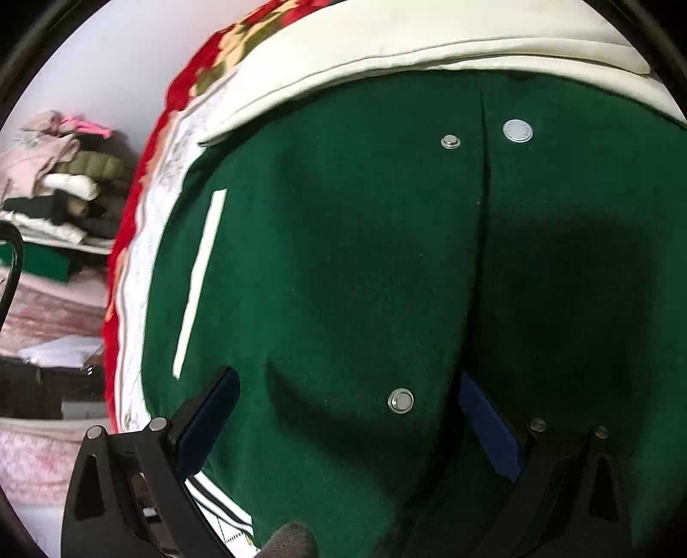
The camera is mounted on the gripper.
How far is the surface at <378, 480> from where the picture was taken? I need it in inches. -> Approx. 3.8 in.
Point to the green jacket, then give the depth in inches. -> <344, 258>, 5.0 in
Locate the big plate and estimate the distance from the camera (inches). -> No big plate in this image.
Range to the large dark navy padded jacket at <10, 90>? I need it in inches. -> Not in the image.
